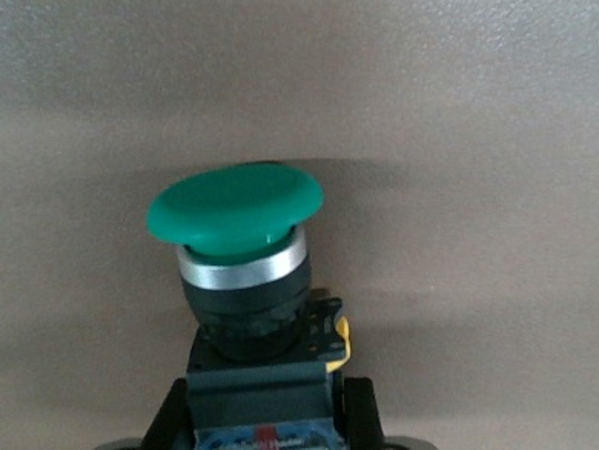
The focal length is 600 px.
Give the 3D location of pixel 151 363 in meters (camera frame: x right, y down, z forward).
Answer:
(-0.042, 0.039, 0.171)

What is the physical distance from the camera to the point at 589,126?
13.9 centimetres

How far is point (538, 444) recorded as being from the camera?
0.173m

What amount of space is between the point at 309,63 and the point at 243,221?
1.71 inches

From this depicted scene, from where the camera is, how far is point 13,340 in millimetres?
172

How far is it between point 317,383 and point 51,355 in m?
0.086

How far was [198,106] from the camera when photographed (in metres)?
0.144

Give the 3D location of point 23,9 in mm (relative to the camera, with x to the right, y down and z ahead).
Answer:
(-65, -51, 138)

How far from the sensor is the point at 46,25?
0.457 ft

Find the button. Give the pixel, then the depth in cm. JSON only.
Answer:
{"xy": [254, 314], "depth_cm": 12.7}

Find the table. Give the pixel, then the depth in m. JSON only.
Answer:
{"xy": [584, 52], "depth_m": 0.133}

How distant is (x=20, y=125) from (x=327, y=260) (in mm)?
85

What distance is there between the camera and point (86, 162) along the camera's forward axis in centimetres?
15.1

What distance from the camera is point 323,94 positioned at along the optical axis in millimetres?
141

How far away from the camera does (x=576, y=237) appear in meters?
0.149

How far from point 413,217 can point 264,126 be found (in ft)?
0.144

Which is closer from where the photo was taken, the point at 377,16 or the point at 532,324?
the point at 377,16
